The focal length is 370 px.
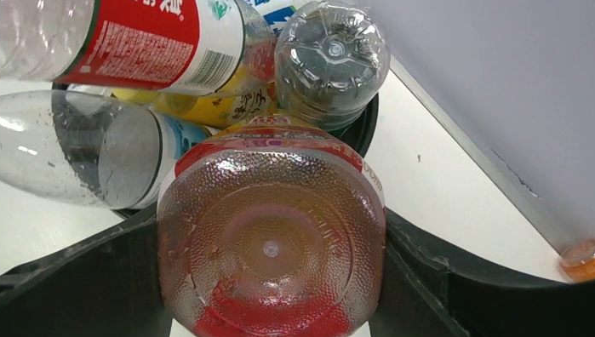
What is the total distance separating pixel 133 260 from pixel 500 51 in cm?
53.7

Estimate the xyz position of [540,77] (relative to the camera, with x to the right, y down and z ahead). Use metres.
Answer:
(0.304, -0.115, 0.468)

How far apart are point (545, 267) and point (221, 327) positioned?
59.5 cm

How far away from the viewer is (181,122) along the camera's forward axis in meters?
0.23

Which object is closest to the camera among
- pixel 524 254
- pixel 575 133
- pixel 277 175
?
pixel 277 175

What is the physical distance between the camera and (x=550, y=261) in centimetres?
55.3

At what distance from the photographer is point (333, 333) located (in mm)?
101

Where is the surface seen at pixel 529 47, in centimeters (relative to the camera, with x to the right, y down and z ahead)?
(28.4, -14.9, 45.8)

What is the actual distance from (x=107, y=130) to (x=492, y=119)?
21.63 inches

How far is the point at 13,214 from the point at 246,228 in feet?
1.70

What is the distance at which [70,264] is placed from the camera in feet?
0.24

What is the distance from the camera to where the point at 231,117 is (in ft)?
0.87

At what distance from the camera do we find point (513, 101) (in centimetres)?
51.8

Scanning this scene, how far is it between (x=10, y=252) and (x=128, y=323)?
0.49 m

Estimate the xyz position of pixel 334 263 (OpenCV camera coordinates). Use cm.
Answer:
(0.9, 2.4, 9.5)

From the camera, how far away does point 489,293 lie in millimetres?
56

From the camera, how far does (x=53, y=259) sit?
0.244 feet

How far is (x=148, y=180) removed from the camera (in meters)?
0.20

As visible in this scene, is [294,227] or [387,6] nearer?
[294,227]

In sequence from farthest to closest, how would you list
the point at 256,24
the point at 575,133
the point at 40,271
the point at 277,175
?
the point at 575,133
the point at 256,24
the point at 277,175
the point at 40,271

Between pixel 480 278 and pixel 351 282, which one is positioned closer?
pixel 480 278

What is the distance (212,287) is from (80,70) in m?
0.09

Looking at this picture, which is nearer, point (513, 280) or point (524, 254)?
point (513, 280)
